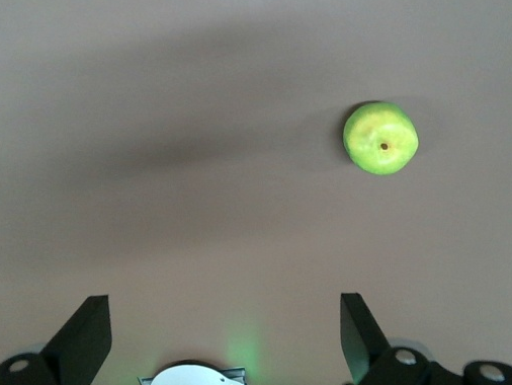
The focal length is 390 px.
How wide is the apple at <381, 138> from the gripper's point of view, in metres? A rough figure will do. Format: JSON

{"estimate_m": 0.08}

Estimate depth: the apple at <381, 138>. Report lengths in metres. A rough figure will do. Format: JSON

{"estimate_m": 0.43}

